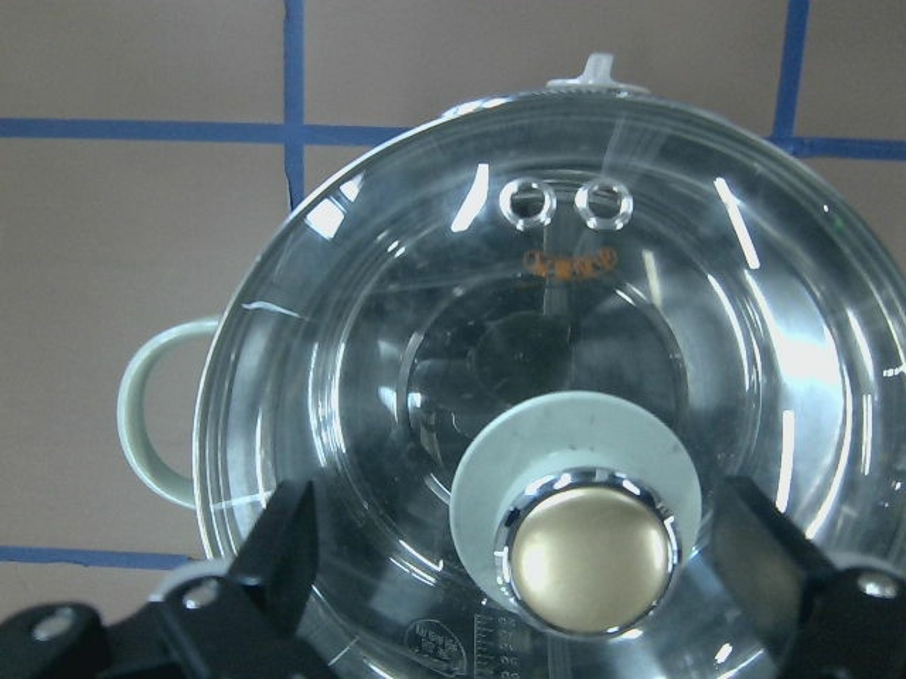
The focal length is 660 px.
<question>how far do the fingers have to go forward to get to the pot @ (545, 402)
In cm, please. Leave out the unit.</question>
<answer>2.1</answer>
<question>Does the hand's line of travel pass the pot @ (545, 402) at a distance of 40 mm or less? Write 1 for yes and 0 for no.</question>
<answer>1</answer>
